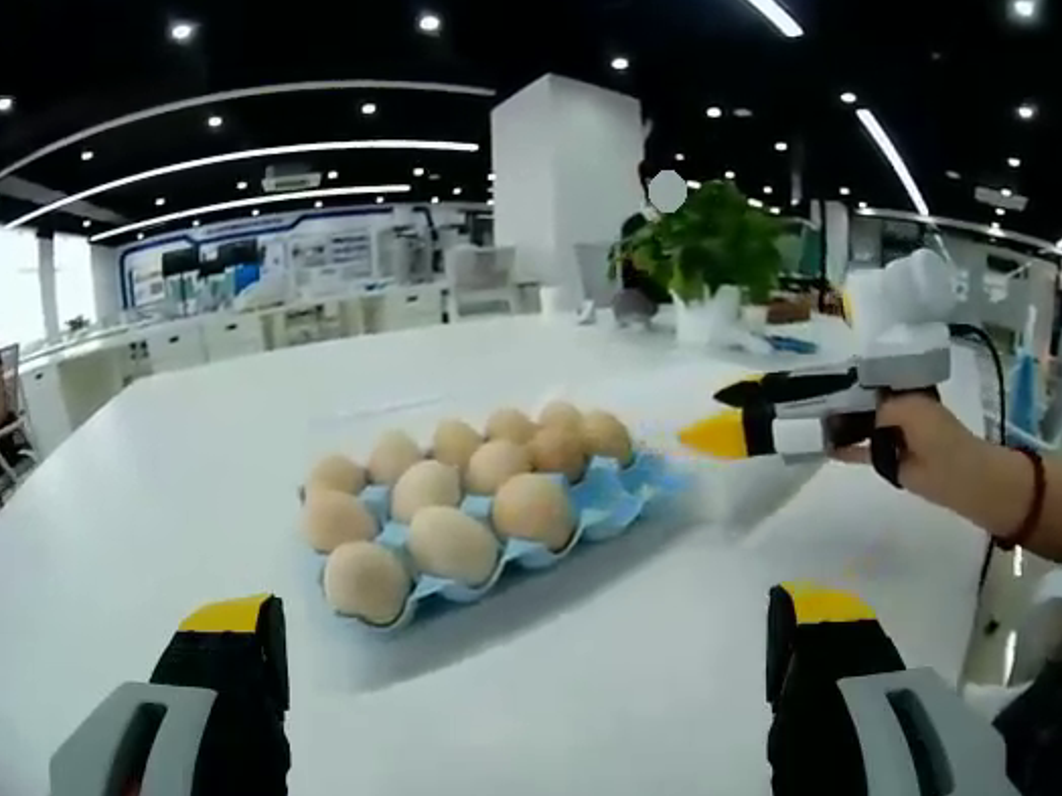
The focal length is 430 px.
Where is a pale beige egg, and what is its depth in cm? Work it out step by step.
Location: (532, 503)
Edges: (495, 496), (574, 520)
Span in the image = √((574 - 495)² + (520 - 496)²) = 83 px
Real span ≈ 4.5 cm
Depth = focal length × real span / span in the image = 430 × 4.5 / 83 = 23.3 cm
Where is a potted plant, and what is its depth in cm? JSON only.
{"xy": [712, 250], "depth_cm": 68.9}
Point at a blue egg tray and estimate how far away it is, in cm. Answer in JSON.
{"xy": [613, 497], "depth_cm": 26.8}
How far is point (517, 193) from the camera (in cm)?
367.8
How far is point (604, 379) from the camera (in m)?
0.617
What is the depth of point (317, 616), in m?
0.193
